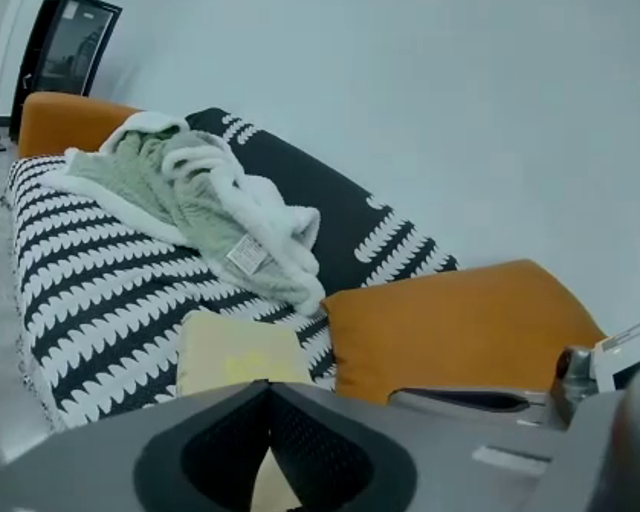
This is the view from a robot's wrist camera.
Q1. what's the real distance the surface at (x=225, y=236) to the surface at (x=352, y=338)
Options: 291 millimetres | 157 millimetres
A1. 291 millimetres

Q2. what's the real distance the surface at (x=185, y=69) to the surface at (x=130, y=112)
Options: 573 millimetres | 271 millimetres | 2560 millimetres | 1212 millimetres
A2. 573 millimetres

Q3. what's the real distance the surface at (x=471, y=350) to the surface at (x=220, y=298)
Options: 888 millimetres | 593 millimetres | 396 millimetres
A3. 396 millimetres

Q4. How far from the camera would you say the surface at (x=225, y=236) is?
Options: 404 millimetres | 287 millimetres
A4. 404 millimetres

